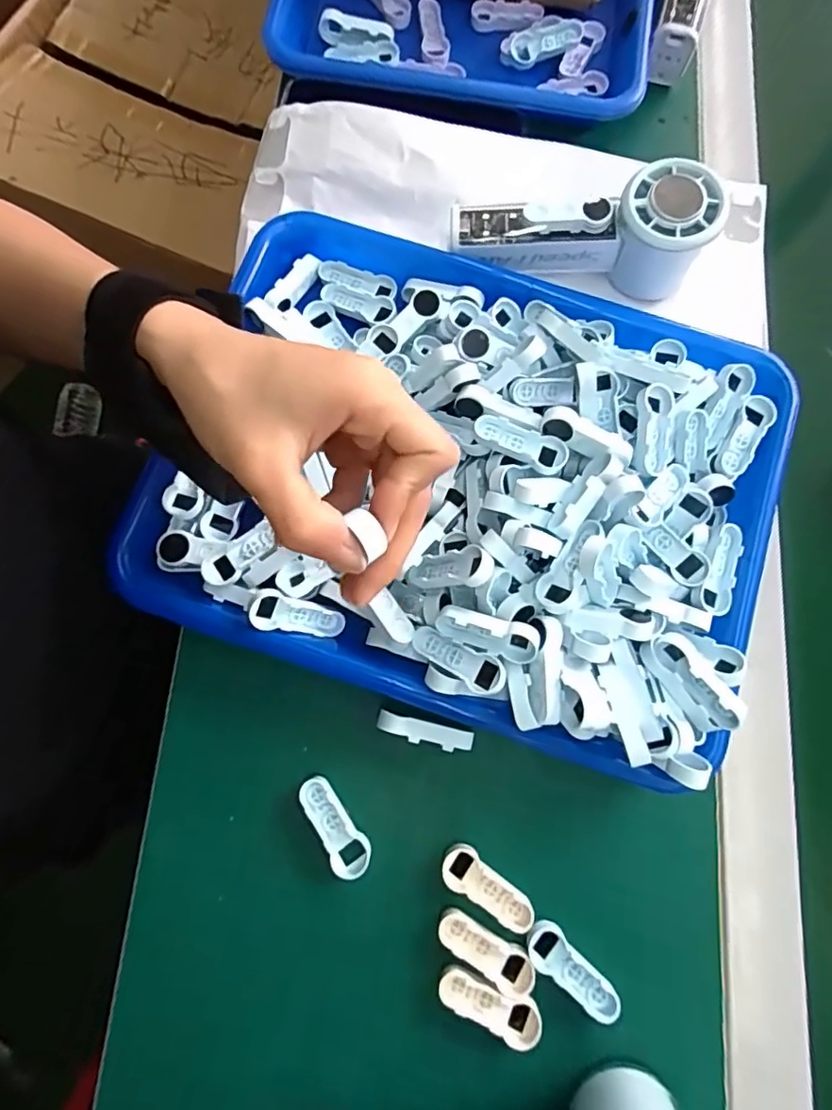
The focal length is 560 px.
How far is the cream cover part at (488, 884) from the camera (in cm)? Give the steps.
Endpoints: (445, 855), (530, 931)
True span: about 5.7 cm
Apparent span = sqrt((530 - 445)^2 + (931 - 855)^2) = 114 px
Depth = focal length * true span / apparent span = 560 * 5.7 / 114 = 28.0 cm
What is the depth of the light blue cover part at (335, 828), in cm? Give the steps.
Endpoints: (311, 777), (361, 877)
True span: about 5.7 cm
Apparent span = sqrt((361 - 311)^2 + (877 - 777)^2) = 112 px
Depth = focal length * true span / apparent span = 560 * 5.7 / 112 = 28.5 cm
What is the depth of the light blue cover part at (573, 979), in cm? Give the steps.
Endpoints: (531, 930), (616, 1022)
True span: about 6.1 cm
Apparent span = sqrt((616 - 531)^2 + (1022 - 930)^2) = 125 px
Depth = focal length * true span / apparent span = 560 * 6.1 / 125 = 27.3 cm
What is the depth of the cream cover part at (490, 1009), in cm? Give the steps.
Endpoints: (438, 983), (542, 1035)
True span: about 5.5 cm
Apparent span = sqrt((542 - 438)^2 + (1035 - 983)^2) = 116 px
Depth = focal length * true span / apparent span = 560 * 5.5 / 116 = 26.6 cm
